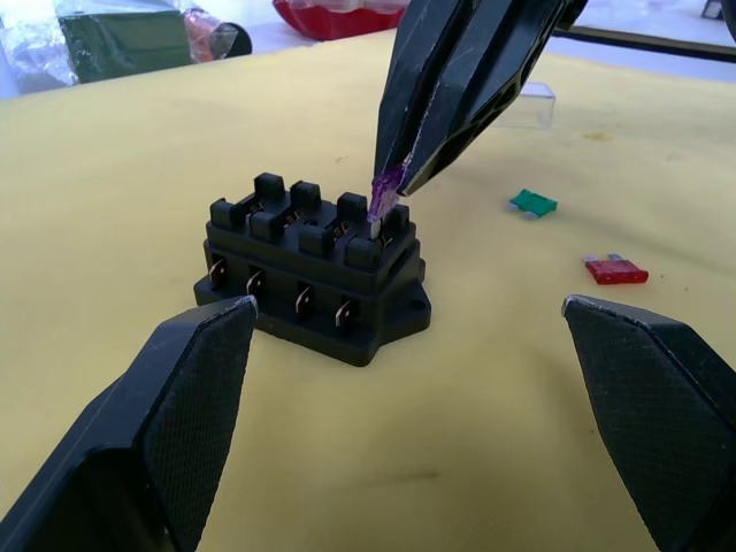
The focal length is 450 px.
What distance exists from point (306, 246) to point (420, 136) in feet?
0.150

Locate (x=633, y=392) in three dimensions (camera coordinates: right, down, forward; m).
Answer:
(0.045, 0.020, 0.078)

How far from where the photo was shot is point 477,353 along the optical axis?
0.455ft

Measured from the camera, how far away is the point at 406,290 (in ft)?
0.495

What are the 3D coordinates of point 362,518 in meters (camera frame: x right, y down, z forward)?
(-0.002, 0.052, 0.096)

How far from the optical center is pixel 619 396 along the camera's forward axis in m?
0.082

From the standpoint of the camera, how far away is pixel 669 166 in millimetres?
267

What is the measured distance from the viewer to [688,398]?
6.5 cm

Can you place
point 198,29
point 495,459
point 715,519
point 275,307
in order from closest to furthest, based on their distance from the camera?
1. point 715,519
2. point 495,459
3. point 275,307
4. point 198,29

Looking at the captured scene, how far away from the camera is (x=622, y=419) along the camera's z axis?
8.1cm

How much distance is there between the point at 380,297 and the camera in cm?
13.2

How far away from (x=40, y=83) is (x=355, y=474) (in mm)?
517

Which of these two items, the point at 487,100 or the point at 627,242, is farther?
the point at 627,242

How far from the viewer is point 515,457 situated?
0.352 ft

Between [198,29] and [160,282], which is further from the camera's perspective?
[198,29]

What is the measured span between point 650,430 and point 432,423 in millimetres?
55

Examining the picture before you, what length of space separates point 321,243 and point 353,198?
1.9 cm

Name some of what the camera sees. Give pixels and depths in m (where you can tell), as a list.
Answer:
- red fuse (616, 271): 0.168 m
- green fuse (533, 204): 0.215 m
- fuse box (312, 274): 0.139 m
- purple fuse (384, 194): 0.127 m
- clear cover (523, 106)
